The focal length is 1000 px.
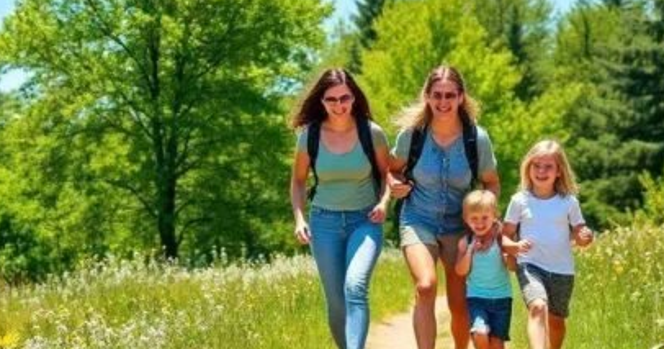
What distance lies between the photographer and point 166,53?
26.0 m

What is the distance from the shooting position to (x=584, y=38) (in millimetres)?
55422

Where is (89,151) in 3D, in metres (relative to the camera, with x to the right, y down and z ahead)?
(-6.51, -0.61, 26.73)

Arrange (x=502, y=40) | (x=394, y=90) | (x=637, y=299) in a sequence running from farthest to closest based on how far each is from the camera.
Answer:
(x=502, y=40) → (x=394, y=90) → (x=637, y=299)

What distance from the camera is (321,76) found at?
7.77m

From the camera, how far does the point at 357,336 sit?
24.8 ft

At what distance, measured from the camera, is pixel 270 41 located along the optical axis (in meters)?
25.9

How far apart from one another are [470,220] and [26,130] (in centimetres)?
2085

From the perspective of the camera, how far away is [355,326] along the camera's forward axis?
7.54 m

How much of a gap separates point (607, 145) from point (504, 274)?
35108 mm

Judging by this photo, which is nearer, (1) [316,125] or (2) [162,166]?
(1) [316,125]

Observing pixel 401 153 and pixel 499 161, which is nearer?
pixel 401 153

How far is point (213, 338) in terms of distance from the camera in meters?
7.82

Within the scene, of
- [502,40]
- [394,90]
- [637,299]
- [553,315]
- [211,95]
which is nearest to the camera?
[553,315]

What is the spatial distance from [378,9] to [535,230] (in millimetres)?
50508

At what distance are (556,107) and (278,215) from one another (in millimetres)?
15535

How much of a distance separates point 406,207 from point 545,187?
106 centimetres

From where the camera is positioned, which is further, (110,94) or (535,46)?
(535,46)

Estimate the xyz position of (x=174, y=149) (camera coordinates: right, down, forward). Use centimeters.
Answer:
(-421, -66, 2663)

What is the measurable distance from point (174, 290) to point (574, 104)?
39930 mm

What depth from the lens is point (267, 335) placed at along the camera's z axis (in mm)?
8510

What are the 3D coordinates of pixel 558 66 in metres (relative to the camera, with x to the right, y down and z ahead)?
(12.36, -5.89, 54.72)

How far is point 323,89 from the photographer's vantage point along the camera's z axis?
7.75 m
